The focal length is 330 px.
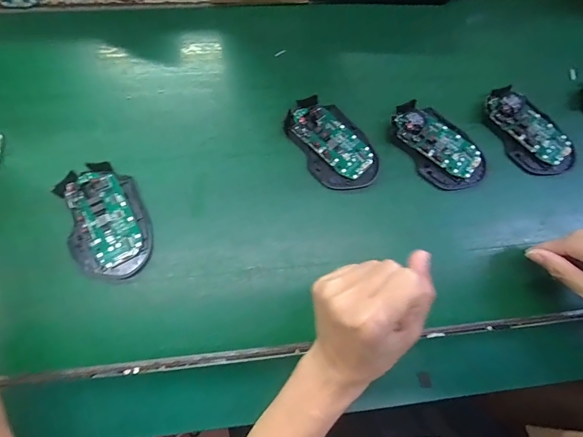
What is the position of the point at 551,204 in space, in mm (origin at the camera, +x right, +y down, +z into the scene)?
(275, -16, 353)

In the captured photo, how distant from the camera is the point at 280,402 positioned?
27.9 cm

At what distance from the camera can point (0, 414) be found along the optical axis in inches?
9.41

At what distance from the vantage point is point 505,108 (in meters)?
0.361

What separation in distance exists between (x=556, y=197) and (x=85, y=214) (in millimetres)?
483

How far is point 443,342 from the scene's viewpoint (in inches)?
12.42

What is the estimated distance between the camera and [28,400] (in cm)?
28.0

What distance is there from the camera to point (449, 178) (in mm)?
353

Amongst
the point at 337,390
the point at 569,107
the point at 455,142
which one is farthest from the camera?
the point at 569,107

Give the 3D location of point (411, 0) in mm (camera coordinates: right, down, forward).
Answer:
(171, -312, 447)

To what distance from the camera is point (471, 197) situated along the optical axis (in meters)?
0.359

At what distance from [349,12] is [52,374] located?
0.637 metres

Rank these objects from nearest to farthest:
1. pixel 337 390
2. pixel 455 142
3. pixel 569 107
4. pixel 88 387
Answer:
1. pixel 337 390
2. pixel 88 387
3. pixel 455 142
4. pixel 569 107

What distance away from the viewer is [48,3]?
372 millimetres

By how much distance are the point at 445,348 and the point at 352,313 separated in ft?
0.503

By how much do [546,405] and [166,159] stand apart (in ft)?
1.721

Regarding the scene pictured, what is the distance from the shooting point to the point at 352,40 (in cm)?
56.9

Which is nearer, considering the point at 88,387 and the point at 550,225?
the point at 88,387

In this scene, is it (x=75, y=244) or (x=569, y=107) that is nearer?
(x=75, y=244)

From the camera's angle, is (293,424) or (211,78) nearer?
(293,424)

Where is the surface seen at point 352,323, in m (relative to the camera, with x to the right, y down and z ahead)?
(0.038, 0.064, 0.212)

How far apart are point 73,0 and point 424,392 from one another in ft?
1.868

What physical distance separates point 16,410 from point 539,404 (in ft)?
1.778
